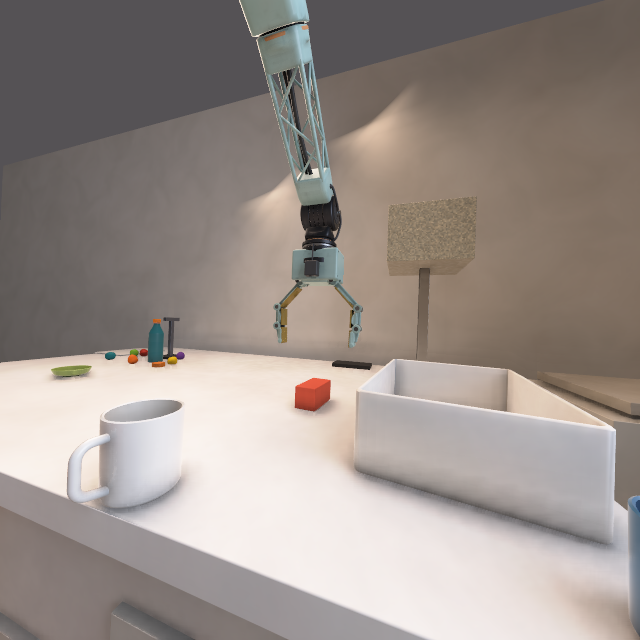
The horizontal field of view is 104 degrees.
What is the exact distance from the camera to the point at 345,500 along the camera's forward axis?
32.8 centimetres

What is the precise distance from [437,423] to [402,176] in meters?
1.625

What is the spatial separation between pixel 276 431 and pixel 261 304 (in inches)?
54.70

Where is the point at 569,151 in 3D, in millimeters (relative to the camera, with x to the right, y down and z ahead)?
(1304, -881, 1291)

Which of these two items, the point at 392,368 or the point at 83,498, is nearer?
the point at 83,498

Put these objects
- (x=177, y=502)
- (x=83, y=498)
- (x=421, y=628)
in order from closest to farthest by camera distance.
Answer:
(x=421, y=628)
(x=83, y=498)
(x=177, y=502)

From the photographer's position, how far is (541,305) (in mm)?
1314

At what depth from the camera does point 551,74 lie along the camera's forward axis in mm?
1320

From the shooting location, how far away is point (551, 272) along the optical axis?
1.304 m

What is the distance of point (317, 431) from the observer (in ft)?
1.744

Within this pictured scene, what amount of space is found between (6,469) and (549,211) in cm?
208.9

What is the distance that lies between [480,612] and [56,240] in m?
3.873

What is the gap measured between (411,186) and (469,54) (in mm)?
792

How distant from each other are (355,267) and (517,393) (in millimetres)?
1190

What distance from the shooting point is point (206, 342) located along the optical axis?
77.49 inches

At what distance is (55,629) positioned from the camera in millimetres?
392

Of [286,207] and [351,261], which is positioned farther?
[286,207]

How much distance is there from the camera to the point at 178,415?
339 millimetres

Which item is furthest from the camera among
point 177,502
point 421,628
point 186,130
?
point 186,130

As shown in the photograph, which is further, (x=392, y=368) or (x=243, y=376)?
(x=243, y=376)

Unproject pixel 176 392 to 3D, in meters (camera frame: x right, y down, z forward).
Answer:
(-0.446, 0.225, 0.768)

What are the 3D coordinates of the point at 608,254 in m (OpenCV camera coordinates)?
(1.443, -0.328, 1.236)

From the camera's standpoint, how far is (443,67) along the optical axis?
1.482 m
